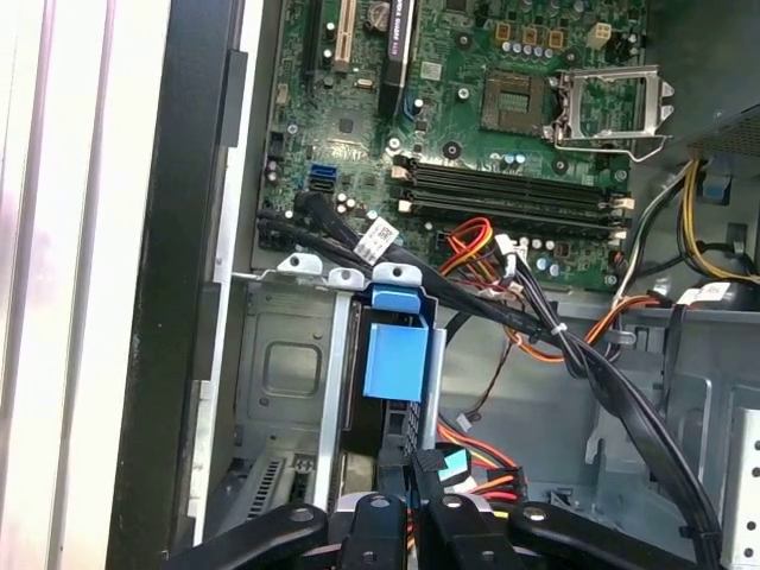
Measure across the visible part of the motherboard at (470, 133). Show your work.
Real size ≈ 23.4 cm
Opposite edges: (271, 118), (623, 145)
Size in the image = √((623 − 271)² + (145 − 118)²) = 353 px
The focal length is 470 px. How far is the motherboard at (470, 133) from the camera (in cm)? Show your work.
Distance = focal length × real size / size in the image = 470 × 23.4 / 353 = 31.2 cm
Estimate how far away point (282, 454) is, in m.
0.31
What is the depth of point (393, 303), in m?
0.16
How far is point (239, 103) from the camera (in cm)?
15.3
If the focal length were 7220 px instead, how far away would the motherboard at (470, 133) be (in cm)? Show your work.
Distance = focal length × real size / size in the image = 7220 × 23.4 / 353 = 478.6 cm
